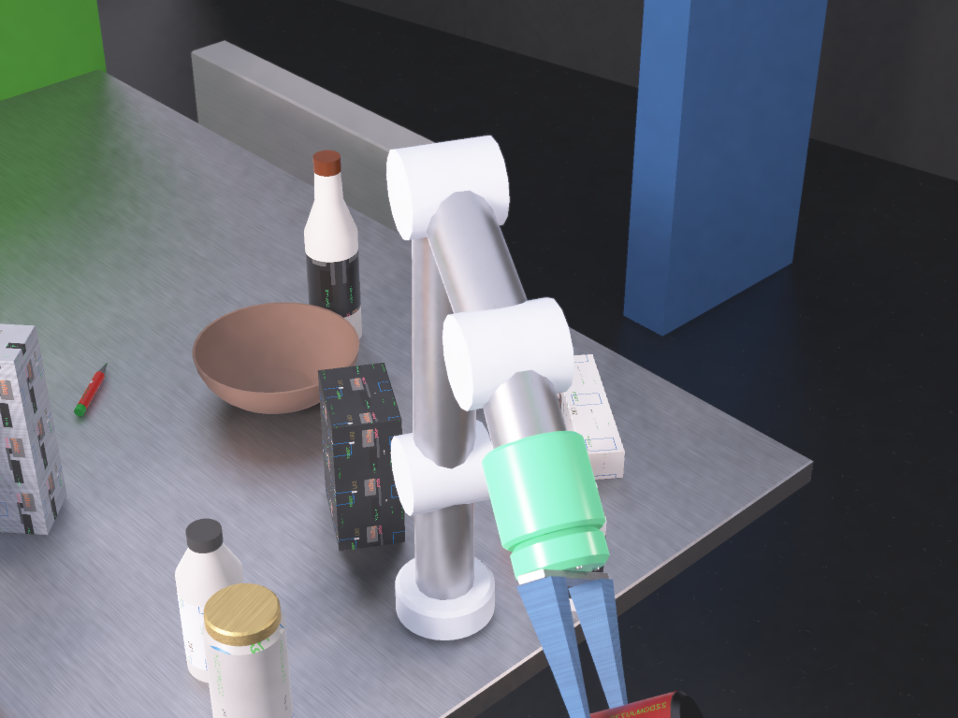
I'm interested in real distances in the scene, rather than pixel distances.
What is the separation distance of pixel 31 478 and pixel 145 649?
8.43 inches

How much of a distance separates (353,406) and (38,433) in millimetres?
305

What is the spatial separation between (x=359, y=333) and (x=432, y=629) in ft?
1.668

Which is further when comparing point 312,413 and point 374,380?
point 312,413

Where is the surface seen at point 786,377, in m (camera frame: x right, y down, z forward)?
(0.592, 0.035, 3.018)

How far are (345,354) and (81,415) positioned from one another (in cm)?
29.3

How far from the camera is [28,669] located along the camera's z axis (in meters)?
1.383

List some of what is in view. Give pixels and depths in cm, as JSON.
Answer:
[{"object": "marker", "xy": [90, 392], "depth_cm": 171.6}, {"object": "bottle", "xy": [332, 245], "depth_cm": 173.4}]

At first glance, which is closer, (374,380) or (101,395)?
(374,380)

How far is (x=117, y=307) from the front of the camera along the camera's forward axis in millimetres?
1881

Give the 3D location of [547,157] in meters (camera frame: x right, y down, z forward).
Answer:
(0.166, -0.488, 3.789)

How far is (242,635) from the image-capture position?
122.9 centimetres

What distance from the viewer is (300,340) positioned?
5.850ft

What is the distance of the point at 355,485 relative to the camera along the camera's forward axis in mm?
1474

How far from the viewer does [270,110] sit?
286.6 centimetres

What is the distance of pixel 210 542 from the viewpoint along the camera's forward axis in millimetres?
1300

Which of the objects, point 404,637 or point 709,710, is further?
point 709,710

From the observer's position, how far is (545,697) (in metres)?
2.322
